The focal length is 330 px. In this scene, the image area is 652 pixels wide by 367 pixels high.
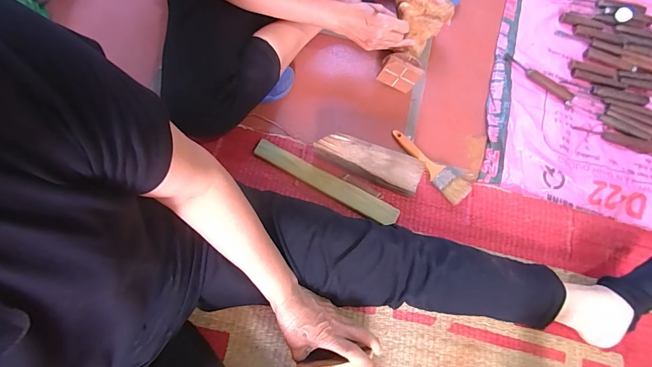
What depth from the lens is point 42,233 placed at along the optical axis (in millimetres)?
186

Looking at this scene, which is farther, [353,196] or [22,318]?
[353,196]

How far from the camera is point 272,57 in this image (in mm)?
597

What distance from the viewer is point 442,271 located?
500 millimetres

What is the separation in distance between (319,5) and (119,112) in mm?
485

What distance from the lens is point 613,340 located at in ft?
1.75

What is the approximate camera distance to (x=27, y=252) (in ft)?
0.60

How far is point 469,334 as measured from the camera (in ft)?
1.84

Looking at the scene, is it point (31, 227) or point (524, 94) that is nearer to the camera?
point (31, 227)

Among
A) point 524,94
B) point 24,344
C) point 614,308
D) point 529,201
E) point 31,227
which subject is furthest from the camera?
point 524,94

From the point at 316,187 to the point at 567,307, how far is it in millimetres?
448

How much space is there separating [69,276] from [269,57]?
47.7cm

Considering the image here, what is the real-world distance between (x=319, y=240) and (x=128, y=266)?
259 mm

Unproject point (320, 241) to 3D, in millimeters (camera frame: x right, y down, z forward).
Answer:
(-8, 82, 476)

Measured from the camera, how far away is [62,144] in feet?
0.58

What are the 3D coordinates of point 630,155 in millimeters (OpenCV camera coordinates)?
(600, -55, 659)

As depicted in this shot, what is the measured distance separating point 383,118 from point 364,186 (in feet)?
0.51

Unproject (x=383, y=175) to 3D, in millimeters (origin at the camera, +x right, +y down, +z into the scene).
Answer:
(103, -14, 597)

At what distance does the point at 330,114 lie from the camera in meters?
0.67

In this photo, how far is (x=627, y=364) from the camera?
0.56 meters

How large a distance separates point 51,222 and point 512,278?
57.2 cm

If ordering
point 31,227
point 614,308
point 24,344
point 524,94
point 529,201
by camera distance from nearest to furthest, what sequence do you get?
point 31,227 → point 24,344 → point 614,308 → point 529,201 → point 524,94

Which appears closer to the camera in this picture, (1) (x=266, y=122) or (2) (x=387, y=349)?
(2) (x=387, y=349)
